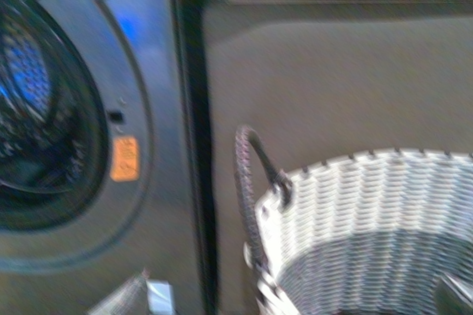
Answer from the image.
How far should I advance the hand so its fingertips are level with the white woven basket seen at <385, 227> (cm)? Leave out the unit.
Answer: 34.0
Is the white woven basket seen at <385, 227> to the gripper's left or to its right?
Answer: right
